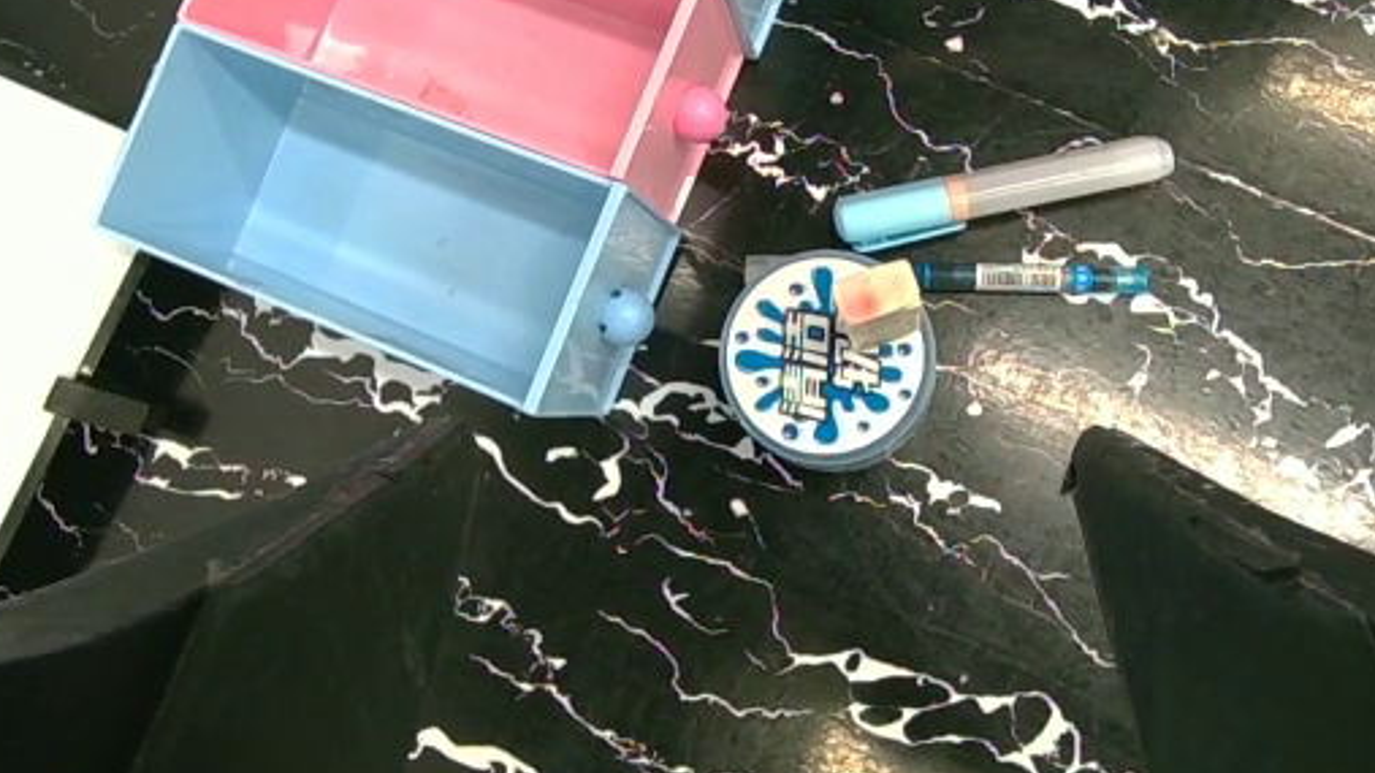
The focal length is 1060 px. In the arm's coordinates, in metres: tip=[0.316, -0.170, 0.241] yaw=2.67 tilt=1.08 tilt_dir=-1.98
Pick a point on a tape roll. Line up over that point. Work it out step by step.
Tape roll: at (825, 367)
Spot straight below the gripper: (848, 506)
Error right in the picture ≈ -0.003 m
Error up in the picture ≈ 0.038 m
Picture right, in the arm's axes = (cos(yaw), sin(yaw)) = (cos(2.67), sin(2.67)) = (-0.891, 0.454)
Picture up, in the arm's axes = (-sin(yaw), cos(yaw)) = (-0.454, -0.891)
Move = error right · picture right + error up · picture up = -0.003 · (-0.891, 0.454) + 0.038 · (-0.454, -0.891) = (-0.015, -0.035) m
New position = tip + move = (0.316, -0.170) + (-0.015, -0.035) = (0.301, -0.205) m
Length of the move = √((-0.015)² + (-0.035)²) = 0.038 m
Lined up to begin with (within 0.02 m)? 0.038 ≥ 0.02, so no
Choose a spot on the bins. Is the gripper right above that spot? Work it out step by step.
Bins: at (405, 104)
Spot straight below the gripper: (848, 506)
Error right in the picture ≈ -0.136 m
Error up in the picture ≈ 0.122 m
Picture right, in the arm's axes = (cos(yaw), sin(yaw)) = (cos(2.67), sin(2.67)) = (-0.891, 0.454)
Picture up, in the arm's axes = (-sin(yaw), cos(yaw)) = (-0.454, -0.891)
Move = error right · picture right + error up · picture up = -0.136 · (-0.891, 0.454) + 0.122 · (-0.454, -0.891) = (0.066, -0.170) m
New position = tip + move = (0.316, -0.170) + (0.066, -0.170) = (0.382, -0.340) m
Length of the move = √(0.066² + (-0.170)²) = 0.182 m
Lined up (within 0.02 m)? 0.182 ≥ 0.02, so no
